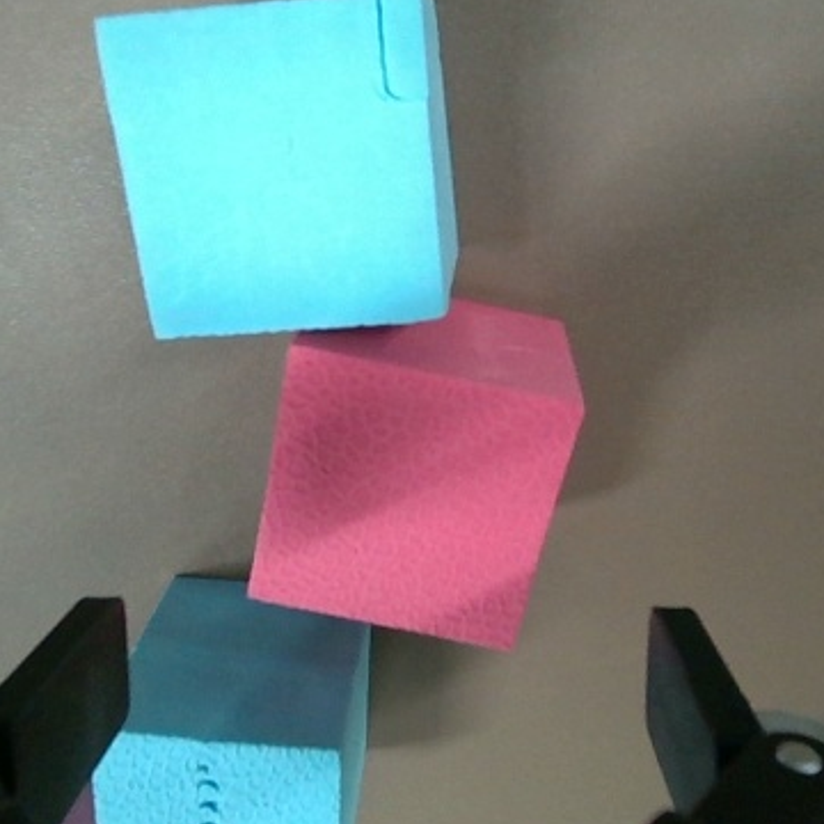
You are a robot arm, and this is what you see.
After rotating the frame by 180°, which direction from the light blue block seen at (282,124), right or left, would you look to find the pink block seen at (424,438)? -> left
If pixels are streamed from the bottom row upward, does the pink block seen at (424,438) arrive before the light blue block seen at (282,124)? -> yes
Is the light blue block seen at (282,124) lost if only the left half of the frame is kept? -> no
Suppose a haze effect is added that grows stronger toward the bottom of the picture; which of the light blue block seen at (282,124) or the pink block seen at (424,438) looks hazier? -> the pink block
